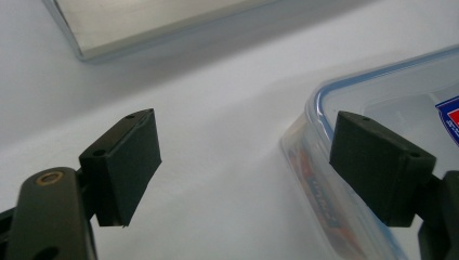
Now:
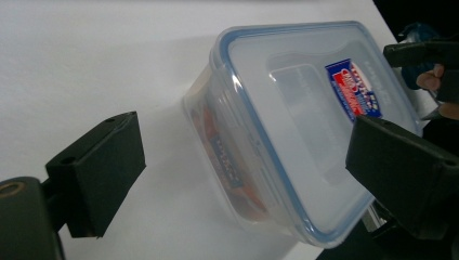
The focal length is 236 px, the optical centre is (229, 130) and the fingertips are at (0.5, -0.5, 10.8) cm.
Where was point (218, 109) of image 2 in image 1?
[313, 155]
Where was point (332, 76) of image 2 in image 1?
[447, 115]
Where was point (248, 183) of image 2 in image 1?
[345, 226]
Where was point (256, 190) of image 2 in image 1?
[353, 234]
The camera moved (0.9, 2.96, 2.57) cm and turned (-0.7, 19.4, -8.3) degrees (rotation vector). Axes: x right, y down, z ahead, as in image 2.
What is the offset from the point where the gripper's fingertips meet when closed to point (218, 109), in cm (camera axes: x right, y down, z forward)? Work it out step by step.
In image 1: (313, 155)
Lens distortion: small
With the camera's turn undone = (313, 155) rotated by (0.7, -19.4, 8.3) degrees = (226, 156)
Parallax in y = 156 − 109 = 47 px
Pixels from centre = 156 − 130 = 26 px
Depth = (focal length × move down − pixels from centre × move ahead) ÷ parallax = (236 × 2.96 − 26 × 2.57) ÷ 47 = (698.56 − 66.82) ÷ 47 = 631.74 ÷ 47 = 13.4 cm
Right of the camera = (x − centre x) × depth ÷ focal length = (218 − 229) × 13.4 ÷ 236 = -0.6 cm
Down from the camera = (y − centre y) × depth ÷ focal length = (109 − 130) × 13.4 ÷ 236 = -1.2 cm
Offset = (right, down, depth) − fingertips = (-0.6, -1.2, 13.4) − (0.5, -0.5, 10.8) = (-1.1, -0.7, 2.6) cm
Would the fingertips close on that exact spot? no
